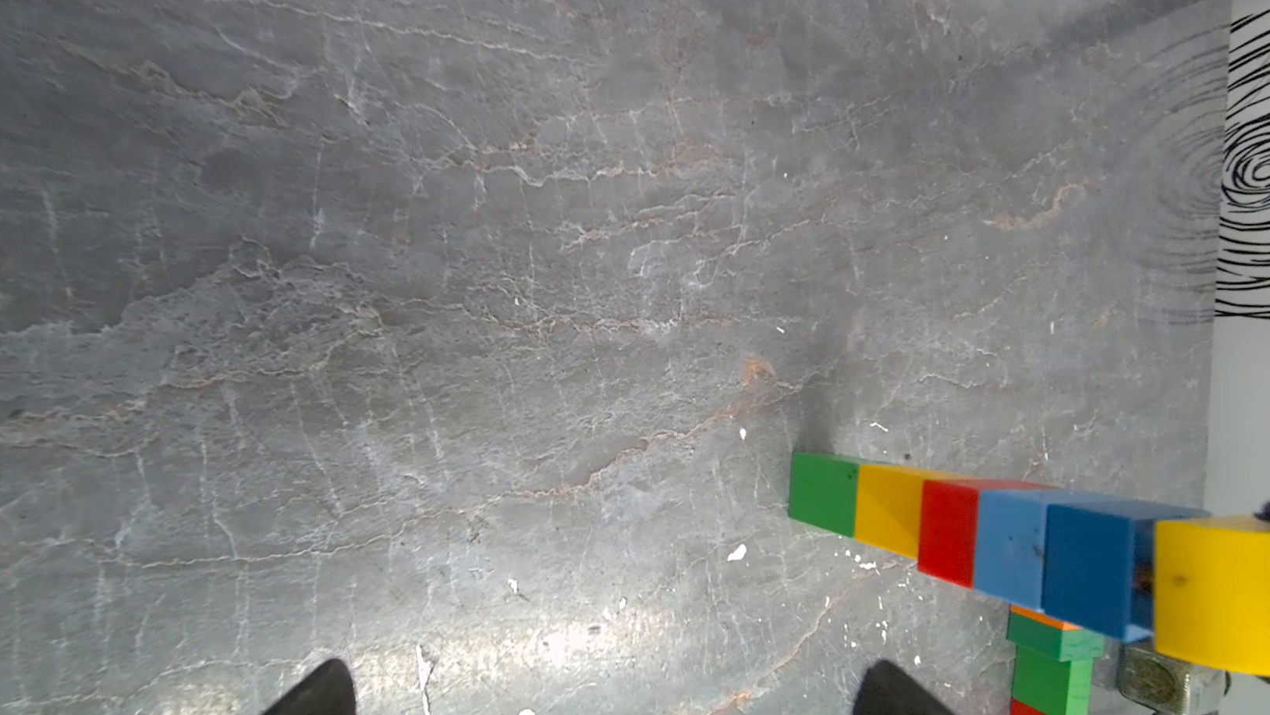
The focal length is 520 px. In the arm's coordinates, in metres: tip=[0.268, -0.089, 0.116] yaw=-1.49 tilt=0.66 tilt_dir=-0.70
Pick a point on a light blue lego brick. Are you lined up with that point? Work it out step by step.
Light blue lego brick: pixel (1012, 510)
Spot straight below the gripper: (466, 528)
Gap right in the picture ≈ 0.146 m
Gap up in the picture ≈ 0.010 m
Picture right, in the arm's axes = (cos(yaw), sin(yaw)) = (cos(-1.49), sin(-1.49)) = (0.081, -0.997)
Picture up, in the arm's axes = (-sin(yaw), cos(yaw)) = (0.997, 0.081)
Move = gap right × picture right + gap up × picture up = 0.146 × (0.081, -0.997) + 0.010 × (0.997, 0.081) = (0.022, -0.145) m
Target = tip + move = (0.268, -0.089) + (0.022, -0.145) = (0.290, -0.234) m
Distance to move = √(0.022² + (-0.145)²) = 0.147 m
Lined up (within 0.02 m)? 0.147 ≥ 0.02, so no
